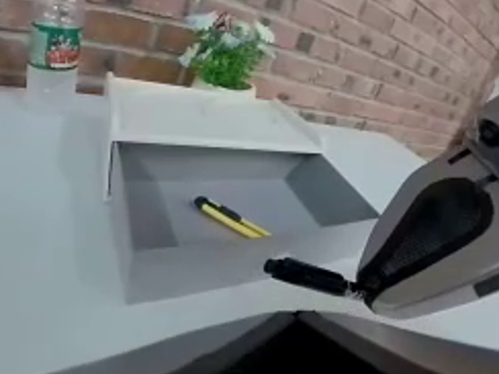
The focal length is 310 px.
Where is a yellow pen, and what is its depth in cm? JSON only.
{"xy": [225, 215], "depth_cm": 28.7}
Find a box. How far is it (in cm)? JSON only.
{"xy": [174, 248], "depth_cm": 17.5}
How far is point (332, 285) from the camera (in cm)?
15.4
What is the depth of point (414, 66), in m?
0.88
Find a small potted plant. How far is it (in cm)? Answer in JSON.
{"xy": [230, 45], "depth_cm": 43.7}
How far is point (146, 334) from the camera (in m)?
0.17
